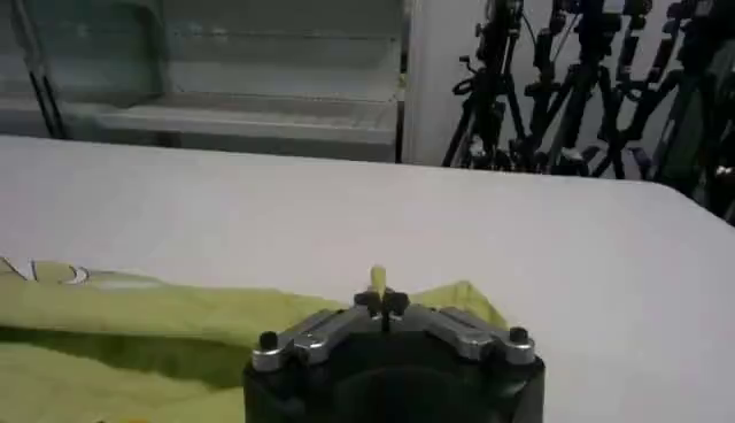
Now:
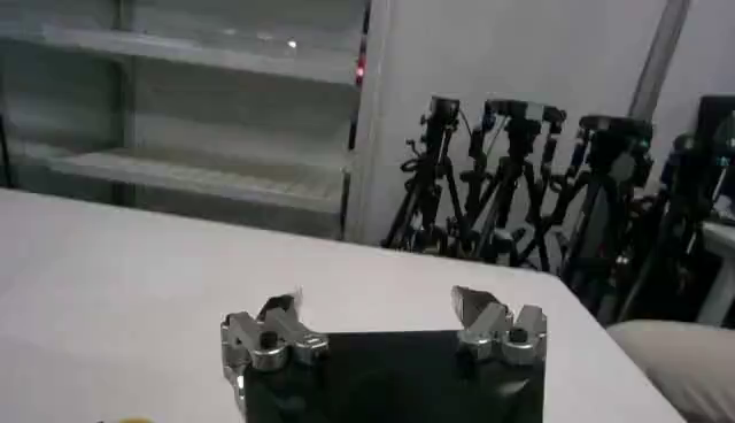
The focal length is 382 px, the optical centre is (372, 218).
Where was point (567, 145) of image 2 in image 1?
[651, 42]
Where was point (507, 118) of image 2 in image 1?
[577, 17]
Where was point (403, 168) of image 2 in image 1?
[456, 91]
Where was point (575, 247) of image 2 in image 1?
[662, 160]
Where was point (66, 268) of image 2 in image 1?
[131, 208]
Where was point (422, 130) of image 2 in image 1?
[477, 44]
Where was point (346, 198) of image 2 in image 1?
[401, 126]
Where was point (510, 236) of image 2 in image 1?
[580, 155]
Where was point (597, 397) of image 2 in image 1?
out of view
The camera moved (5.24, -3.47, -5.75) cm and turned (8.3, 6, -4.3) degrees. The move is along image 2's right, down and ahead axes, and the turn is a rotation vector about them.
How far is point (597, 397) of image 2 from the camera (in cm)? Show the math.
Match in image 1: out of view, so can't triangulate
Depth by eye ≈ 37.5 cm
